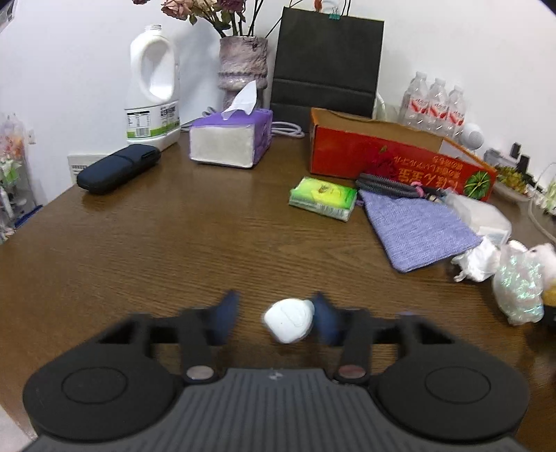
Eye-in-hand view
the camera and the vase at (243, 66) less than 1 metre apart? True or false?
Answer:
true
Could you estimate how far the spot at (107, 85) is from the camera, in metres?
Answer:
The camera sees the spot at (107, 85) at a depth of 0.703 metres.
